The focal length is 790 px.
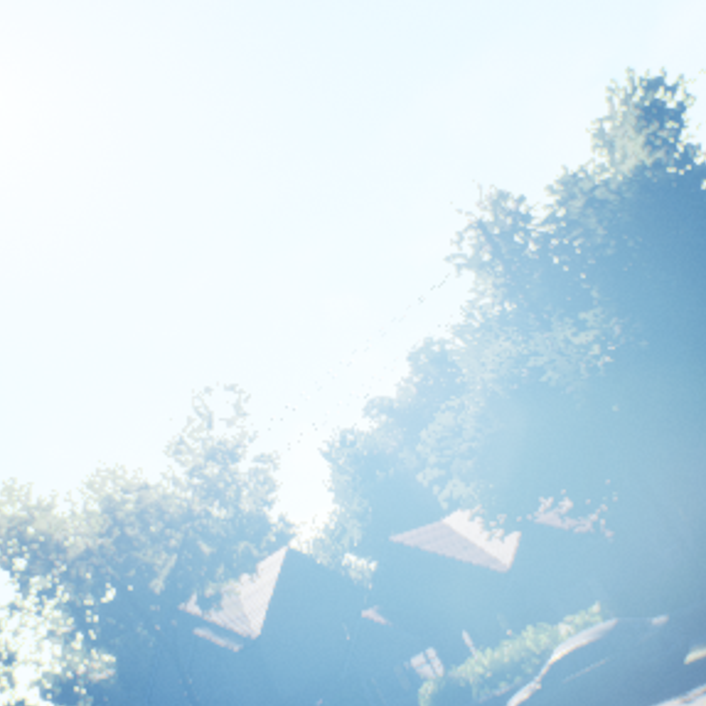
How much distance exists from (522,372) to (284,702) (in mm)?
26940

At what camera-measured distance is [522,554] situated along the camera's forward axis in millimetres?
33245

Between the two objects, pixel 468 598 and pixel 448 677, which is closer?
pixel 448 677

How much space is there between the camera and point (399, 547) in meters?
37.6

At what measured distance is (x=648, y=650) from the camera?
17.6 meters

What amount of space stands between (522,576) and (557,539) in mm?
2299

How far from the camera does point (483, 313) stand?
2749 centimetres

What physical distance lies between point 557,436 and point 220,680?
1467 inches

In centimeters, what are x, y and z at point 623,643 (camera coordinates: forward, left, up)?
(1799, -617, -668)

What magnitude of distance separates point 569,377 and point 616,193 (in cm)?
633

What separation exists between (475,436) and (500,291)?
6.54 meters

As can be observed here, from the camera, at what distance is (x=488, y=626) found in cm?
3535

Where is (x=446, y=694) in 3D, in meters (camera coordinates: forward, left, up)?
(26.34, -3.12, -11.55)

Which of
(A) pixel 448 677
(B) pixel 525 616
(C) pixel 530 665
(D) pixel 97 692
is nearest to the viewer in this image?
(C) pixel 530 665

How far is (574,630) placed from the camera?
76.8ft

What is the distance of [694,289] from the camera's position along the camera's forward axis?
20.7 metres

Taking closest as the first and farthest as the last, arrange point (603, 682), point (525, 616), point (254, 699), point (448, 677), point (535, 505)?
point (603, 682) < point (535, 505) < point (448, 677) < point (525, 616) < point (254, 699)

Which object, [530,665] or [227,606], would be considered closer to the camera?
[530,665]

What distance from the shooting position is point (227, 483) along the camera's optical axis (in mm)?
38148

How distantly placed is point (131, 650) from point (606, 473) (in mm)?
65604

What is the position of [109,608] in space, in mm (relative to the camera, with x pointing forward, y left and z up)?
(77216, 24089, -25477)

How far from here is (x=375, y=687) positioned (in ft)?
123

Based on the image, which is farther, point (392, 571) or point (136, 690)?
point (136, 690)
